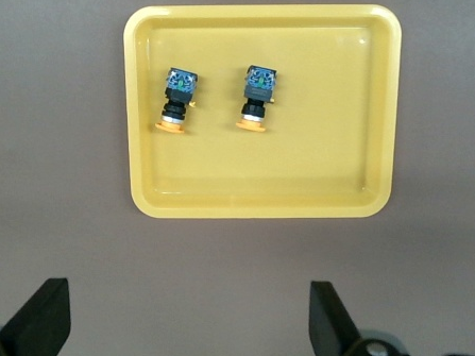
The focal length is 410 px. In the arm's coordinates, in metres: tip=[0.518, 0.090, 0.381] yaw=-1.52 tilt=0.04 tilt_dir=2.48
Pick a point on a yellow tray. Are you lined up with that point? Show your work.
Yellow tray: pixel (321, 162)
Where the gripper would land: (218, 143)
Offset right in the image ≈ 0.137 m
Offset up in the image ≈ -0.027 m
Image right, in the arm's axes = (cos(yaw), sin(yaw)) = (cos(-1.52), sin(-1.52)) = (0.051, -0.999)
Image up, in the arm's axes = (-sin(yaw), cos(yaw)) = (0.999, 0.051)
Move = offset right * image right + offset up * image up = 0.137 * (0.051, -0.999) + (-0.027) * (0.999, 0.051) = (-0.020, -0.138) m
Goal = tip + move = (0.518, 0.090) + (-0.020, -0.138) = (0.498, -0.048) m
Length of the move = sqrt((-0.020)^2 + (-0.138)^2) = 0.139 m
Lined up (within 0.02 m)? 0.139 >= 0.02, so no
